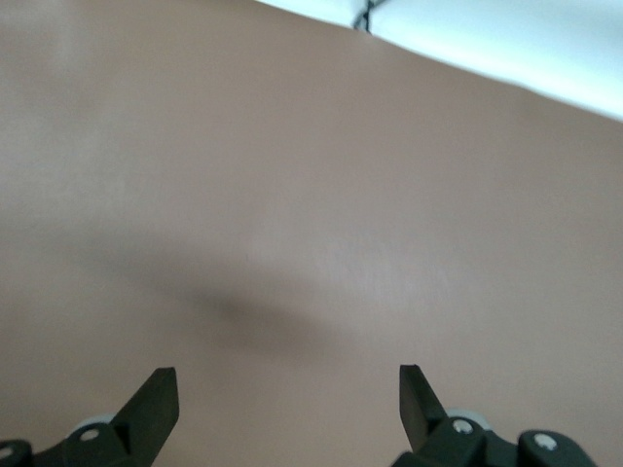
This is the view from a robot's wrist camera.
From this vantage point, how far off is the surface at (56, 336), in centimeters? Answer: ~39.7 centimeters
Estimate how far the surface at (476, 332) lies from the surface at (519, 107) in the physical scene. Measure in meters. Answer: ~0.258 meters
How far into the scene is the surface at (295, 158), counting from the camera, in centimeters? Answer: ~41.5 centimeters
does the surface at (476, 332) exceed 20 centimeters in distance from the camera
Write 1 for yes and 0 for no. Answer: 1
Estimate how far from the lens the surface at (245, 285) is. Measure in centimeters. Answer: ~40.3 centimeters
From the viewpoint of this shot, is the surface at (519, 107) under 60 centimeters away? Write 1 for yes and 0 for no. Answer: 1
